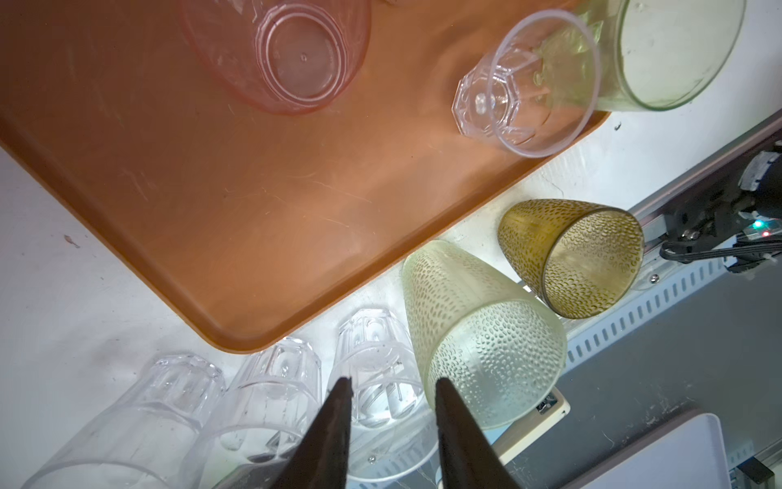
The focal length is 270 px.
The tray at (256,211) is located 6.5 in from the end effector's fingertips.
